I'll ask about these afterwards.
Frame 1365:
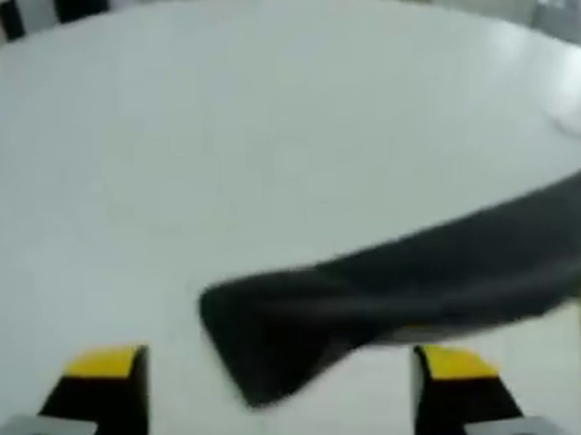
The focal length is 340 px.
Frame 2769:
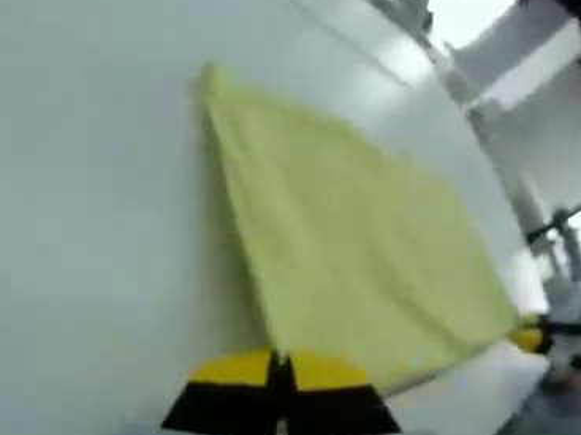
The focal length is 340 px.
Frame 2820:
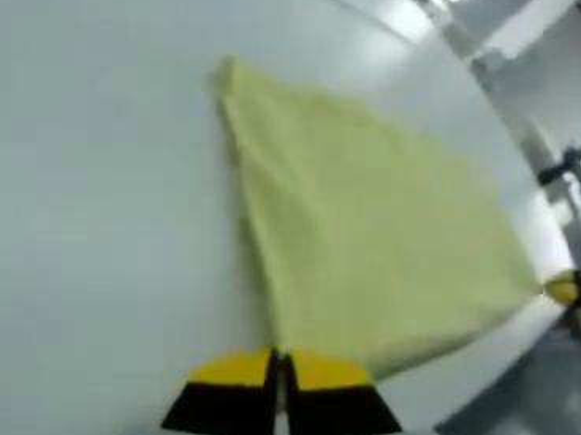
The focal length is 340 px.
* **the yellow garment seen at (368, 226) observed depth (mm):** 217
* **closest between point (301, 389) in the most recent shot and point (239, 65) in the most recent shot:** point (301, 389) in the most recent shot
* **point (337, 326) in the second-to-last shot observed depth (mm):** 165
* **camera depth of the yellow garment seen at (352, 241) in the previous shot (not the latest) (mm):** 212
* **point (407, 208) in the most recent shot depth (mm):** 257
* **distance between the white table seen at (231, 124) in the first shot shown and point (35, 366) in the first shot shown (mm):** 290
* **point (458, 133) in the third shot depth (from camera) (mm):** 458
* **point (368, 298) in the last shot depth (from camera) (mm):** 186
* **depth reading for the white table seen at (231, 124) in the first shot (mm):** 339
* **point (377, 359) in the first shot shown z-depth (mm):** 186
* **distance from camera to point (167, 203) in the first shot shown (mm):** 268
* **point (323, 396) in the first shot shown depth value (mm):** 172
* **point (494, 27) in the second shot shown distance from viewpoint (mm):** 3543
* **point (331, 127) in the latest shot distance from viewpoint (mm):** 250
